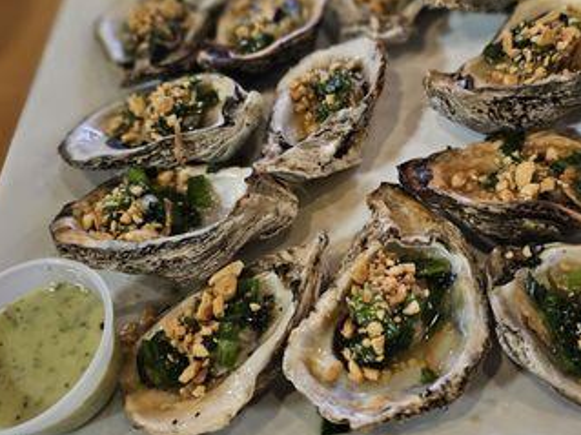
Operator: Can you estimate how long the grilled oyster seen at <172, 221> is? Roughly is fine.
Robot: 83 millimetres
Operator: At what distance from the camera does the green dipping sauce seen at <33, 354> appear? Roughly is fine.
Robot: 328 millimetres
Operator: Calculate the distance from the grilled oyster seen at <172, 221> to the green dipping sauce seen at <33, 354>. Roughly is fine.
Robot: 61 millimetres
